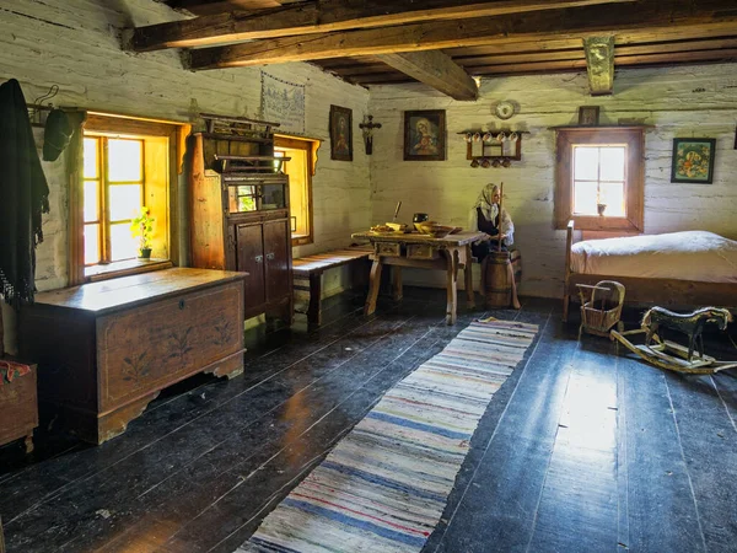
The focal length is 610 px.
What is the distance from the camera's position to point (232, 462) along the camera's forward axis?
3287 mm

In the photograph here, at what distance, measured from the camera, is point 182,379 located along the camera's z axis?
4117 millimetres

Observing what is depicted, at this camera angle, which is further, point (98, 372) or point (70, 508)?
point (98, 372)

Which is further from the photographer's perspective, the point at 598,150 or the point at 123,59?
the point at 598,150

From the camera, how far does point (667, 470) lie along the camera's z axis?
323 cm

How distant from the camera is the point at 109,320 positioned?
3.54 m

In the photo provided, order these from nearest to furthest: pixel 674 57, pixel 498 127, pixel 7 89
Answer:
pixel 7 89
pixel 674 57
pixel 498 127

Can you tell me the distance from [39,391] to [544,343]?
418 cm

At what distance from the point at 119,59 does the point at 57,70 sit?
1.88 ft

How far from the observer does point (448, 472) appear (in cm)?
316

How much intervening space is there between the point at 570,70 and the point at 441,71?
2.07 meters

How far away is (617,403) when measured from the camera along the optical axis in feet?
13.8

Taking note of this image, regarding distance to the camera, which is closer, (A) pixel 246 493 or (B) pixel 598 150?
(A) pixel 246 493

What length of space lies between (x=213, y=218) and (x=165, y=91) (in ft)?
3.56

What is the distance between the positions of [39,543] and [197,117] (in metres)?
3.71

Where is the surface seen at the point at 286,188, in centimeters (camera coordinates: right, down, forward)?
(-81, -87, 601)

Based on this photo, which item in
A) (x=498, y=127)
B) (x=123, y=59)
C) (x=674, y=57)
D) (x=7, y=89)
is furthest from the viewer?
(x=498, y=127)

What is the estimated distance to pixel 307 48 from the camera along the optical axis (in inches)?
188

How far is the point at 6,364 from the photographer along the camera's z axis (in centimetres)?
336

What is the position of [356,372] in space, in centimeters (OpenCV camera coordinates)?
(-9, 76, 477)

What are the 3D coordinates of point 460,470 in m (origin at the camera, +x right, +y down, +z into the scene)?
(0.48, 1.02, 3.20)

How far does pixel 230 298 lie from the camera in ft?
15.1

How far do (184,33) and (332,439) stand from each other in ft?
9.95
